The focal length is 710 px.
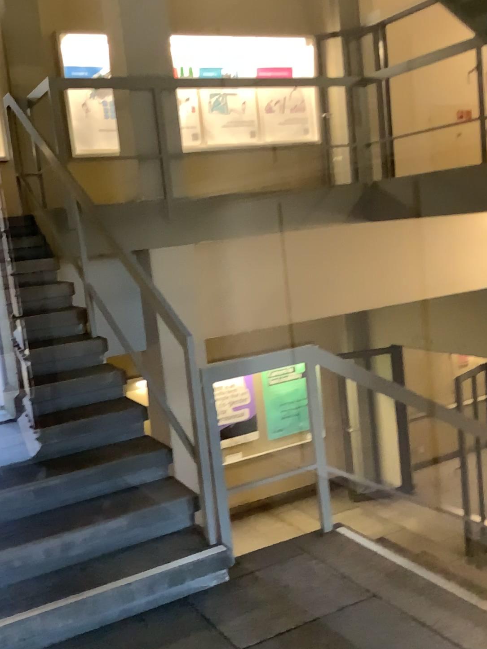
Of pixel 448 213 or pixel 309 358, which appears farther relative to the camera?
pixel 309 358

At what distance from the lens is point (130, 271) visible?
3531 mm

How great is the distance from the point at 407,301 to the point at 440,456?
0.62m

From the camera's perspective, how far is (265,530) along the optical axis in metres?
3.64

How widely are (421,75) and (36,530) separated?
2.47 m

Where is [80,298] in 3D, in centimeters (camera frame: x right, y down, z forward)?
(-102, -17, 444)

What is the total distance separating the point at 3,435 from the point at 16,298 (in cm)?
131

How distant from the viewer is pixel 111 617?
9.57 feet

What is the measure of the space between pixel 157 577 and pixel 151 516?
1.27ft

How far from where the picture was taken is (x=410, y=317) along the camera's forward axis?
2.90 m

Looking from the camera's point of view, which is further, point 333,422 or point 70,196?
point 70,196

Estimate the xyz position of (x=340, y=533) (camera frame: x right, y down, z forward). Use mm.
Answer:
(466, 1011, 3498)

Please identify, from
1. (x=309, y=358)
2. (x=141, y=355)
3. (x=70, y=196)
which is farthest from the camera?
(x=70, y=196)

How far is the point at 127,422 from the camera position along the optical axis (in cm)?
377

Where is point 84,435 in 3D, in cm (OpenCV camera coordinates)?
(-81, 57, 362)

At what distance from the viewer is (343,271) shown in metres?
3.07

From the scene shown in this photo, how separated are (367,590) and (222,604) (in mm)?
613

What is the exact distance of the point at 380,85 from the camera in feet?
9.24

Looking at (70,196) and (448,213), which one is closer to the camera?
(448,213)

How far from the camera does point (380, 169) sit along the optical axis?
9.06 ft

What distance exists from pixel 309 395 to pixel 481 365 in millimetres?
1024

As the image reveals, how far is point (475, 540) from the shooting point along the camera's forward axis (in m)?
2.74

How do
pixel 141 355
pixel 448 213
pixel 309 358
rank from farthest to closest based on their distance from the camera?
pixel 141 355
pixel 309 358
pixel 448 213
